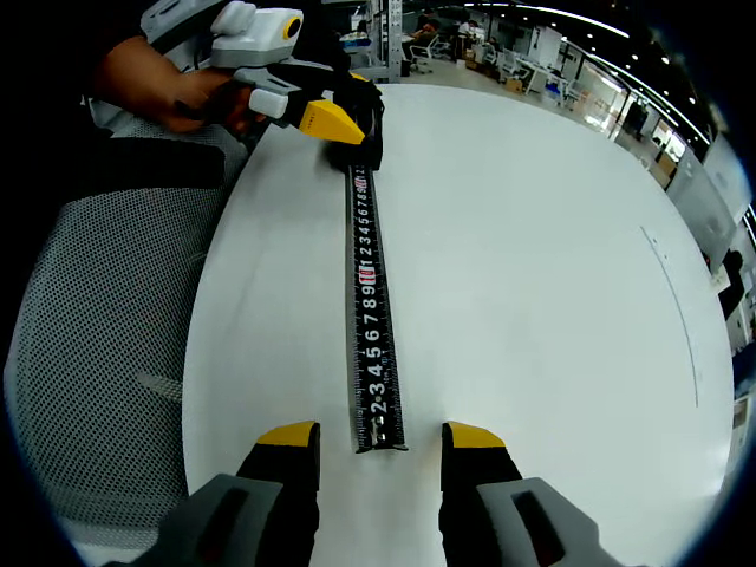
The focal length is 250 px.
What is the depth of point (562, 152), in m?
0.252
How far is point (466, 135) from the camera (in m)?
0.248
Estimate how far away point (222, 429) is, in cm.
12.1
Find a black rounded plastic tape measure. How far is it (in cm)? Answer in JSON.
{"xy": [379, 428], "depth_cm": 11.4}
